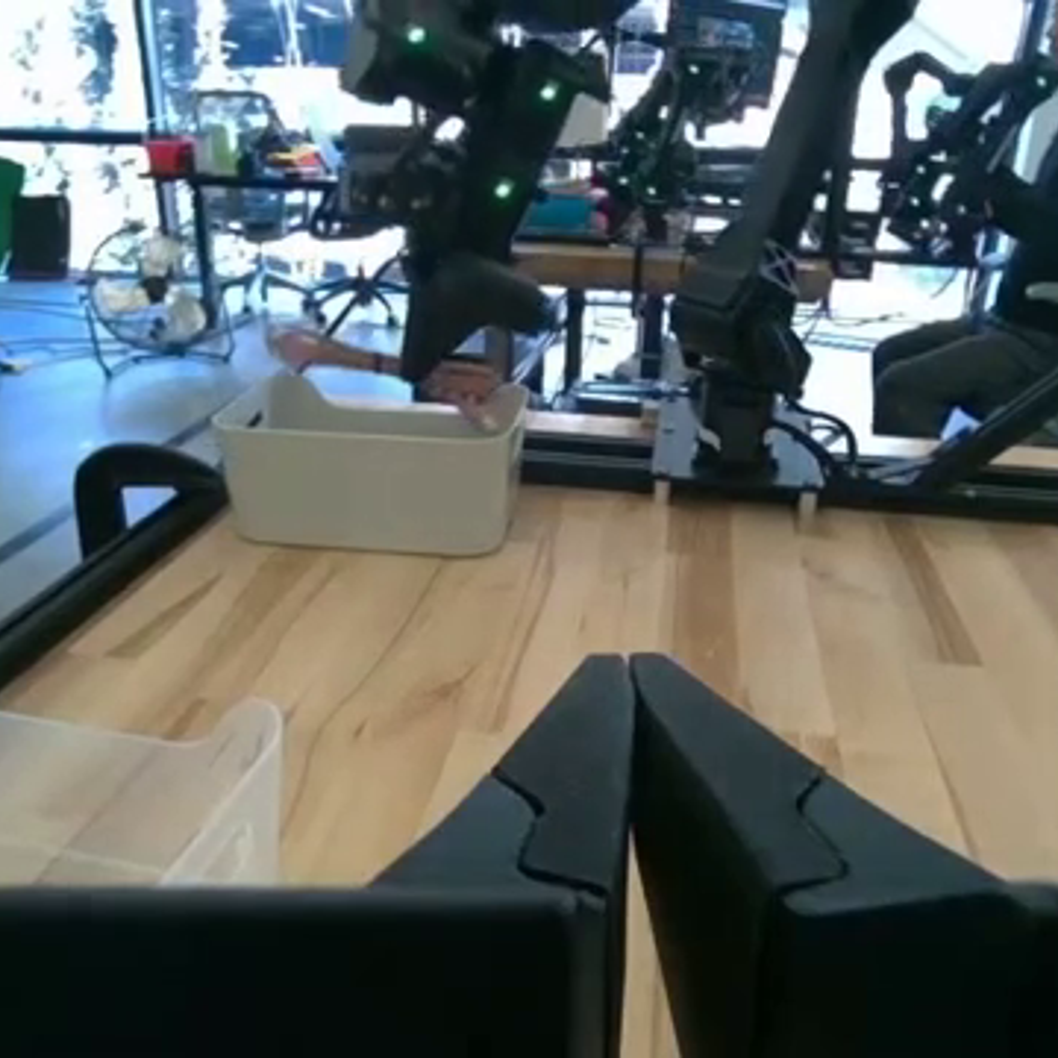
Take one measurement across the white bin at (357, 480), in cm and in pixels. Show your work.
Actual span ≈ 18.5 cm
Opposite edges: (225, 457), (519, 472)
Apparent span = √((519 - 225)² + (472 - 457)²) = 294 px
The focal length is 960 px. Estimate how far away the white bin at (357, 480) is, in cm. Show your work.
Distance = focal length × actual span / apparent span = 960 × 18.5 / 294 = 60.4 cm
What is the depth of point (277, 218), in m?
3.67
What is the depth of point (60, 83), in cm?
385.9
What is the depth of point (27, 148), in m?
3.90
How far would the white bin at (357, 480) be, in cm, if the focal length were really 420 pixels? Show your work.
Distance = focal length × actual span / apparent span = 420 × 18.5 / 294 = 26.4 cm
